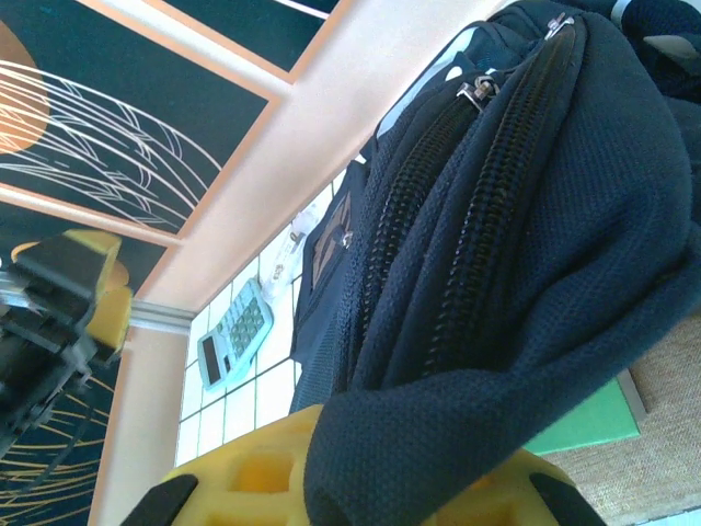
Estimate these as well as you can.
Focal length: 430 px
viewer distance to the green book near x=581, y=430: 24.2 cm
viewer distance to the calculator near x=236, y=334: 62.3 cm
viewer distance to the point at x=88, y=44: 41.7 cm
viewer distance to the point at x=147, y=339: 86.5 cm
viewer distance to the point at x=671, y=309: 6.7 cm
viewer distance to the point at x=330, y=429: 6.5 cm
